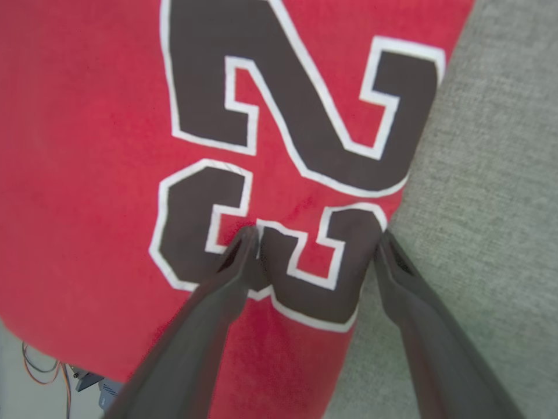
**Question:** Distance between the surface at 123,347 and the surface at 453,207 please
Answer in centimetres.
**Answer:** 16.0 centimetres.

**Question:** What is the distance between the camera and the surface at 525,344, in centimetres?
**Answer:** 8.0 centimetres.

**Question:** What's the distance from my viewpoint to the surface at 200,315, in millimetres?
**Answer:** 71 millimetres.

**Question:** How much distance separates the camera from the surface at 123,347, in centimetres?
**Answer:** 14.6 centimetres.

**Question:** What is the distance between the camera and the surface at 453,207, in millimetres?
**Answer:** 80 millimetres.

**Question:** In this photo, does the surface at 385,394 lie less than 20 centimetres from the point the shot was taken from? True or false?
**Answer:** True.

